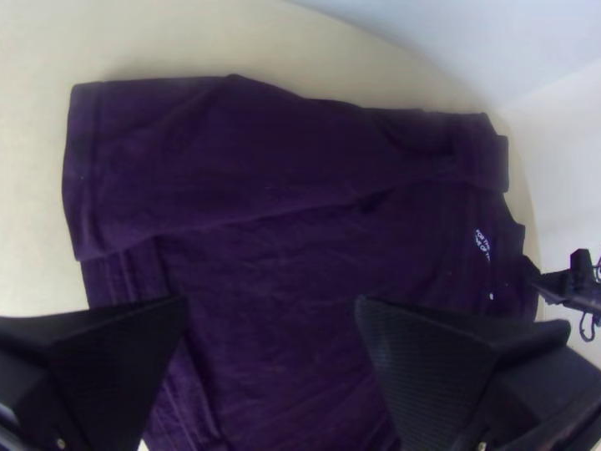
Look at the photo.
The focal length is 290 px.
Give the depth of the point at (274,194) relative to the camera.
Close to 19.8 centimeters.
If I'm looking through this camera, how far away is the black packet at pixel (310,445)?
I'd need a view that shows the black packet, and this one doesn't.
